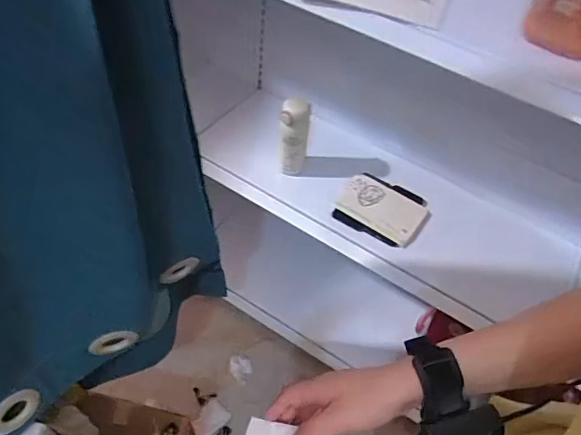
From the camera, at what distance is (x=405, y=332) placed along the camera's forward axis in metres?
1.413

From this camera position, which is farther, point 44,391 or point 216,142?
point 216,142

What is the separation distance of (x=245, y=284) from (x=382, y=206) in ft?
1.649

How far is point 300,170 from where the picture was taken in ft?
3.584

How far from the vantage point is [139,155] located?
2.116 ft

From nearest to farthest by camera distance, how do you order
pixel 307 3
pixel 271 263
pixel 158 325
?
pixel 307 3 < pixel 158 325 < pixel 271 263

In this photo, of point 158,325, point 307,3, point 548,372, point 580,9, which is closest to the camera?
point 548,372

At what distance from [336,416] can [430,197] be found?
73.6cm

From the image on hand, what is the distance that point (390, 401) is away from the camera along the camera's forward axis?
1.255 feet

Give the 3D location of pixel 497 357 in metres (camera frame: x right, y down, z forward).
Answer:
(0.175, 0.119, 0.388)

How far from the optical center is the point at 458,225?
984 mm

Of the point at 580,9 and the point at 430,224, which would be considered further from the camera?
the point at 430,224

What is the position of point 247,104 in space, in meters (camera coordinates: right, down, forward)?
(-0.120, -0.316, 1.286)

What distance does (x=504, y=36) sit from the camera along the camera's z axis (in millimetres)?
874

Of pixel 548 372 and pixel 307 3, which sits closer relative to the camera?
pixel 548 372

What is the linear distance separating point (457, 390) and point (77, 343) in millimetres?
598

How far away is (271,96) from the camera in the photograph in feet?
4.235

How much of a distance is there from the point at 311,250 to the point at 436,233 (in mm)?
421

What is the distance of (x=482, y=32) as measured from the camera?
0.827 m

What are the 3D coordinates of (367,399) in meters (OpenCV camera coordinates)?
(0.065, 0.153, 0.388)

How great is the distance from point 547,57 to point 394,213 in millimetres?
478

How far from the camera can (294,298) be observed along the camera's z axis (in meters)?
1.366

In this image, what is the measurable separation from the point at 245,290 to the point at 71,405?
1.770 feet
